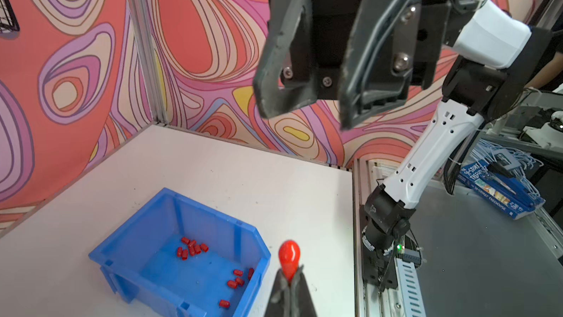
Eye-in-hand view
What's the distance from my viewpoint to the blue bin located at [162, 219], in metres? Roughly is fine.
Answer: approx. 0.48 metres
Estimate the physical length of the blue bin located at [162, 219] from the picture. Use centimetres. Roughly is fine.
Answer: approx. 25 centimetres
